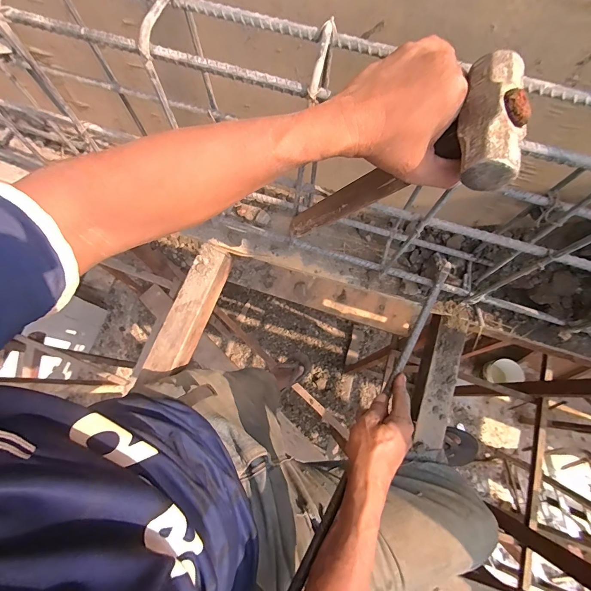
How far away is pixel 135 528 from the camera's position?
27.3 centimetres

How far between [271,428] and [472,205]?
505 millimetres

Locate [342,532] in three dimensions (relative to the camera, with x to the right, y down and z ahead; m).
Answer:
(0.049, 0.246, 0.354)

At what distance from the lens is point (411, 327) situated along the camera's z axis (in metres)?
1.63

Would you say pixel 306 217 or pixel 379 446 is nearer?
pixel 379 446

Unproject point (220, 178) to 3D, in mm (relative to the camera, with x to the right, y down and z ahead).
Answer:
(-61, -94, 276)

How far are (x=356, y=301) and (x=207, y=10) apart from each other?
4.805 ft

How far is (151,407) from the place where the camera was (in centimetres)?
44.7

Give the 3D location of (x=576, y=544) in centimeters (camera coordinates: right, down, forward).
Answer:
(128.7, 114.3, 156.5)

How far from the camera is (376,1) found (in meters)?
0.35

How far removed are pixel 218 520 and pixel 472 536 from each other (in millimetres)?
362

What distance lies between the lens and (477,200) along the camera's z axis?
55.5cm

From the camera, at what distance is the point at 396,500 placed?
1.586ft

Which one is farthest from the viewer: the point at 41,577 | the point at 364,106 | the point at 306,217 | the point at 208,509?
the point at 306,217

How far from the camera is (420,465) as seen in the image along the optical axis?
0.55 metres

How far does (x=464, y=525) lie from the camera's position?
475mm

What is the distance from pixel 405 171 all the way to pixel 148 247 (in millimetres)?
1783

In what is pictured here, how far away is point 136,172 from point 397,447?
38.0cm

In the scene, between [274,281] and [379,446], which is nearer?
[379,446]

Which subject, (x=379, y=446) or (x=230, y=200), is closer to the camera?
(x=230, y=200)

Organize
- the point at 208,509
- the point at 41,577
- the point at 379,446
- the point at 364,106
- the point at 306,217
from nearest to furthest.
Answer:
1. the point at 41,577
2. the point at 364,106
3. the point at 208,509
4. the point at 379,446
5. the point at 306,217

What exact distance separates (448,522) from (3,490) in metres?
0.51

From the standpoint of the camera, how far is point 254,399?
25.26 inches
